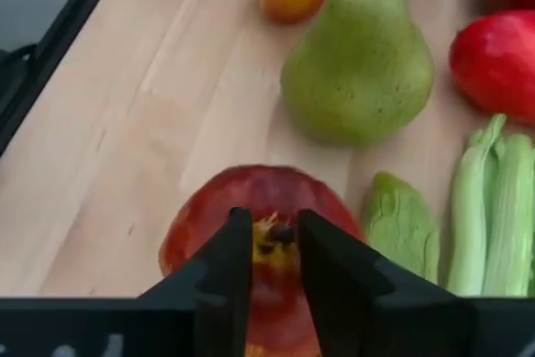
Query: Which is nearer the right edge of the frame, the green pear or the apple?
A) the green pear
B) the apple
Result: A
Query: With a gradient filter shading the lower part of the frame, which of the apple or the green pear receives heavier shading?
A) the green pear
B) the apple
Result: B
Query: After rotating the image a quarter turn to the left, would the apple sit above or below the green pear?
A) below
B) above
Result: A
Query: A robot reported the apple as the less distant object compared with the green pear. Was that report accurate?
A) no
B) yes
Result: B
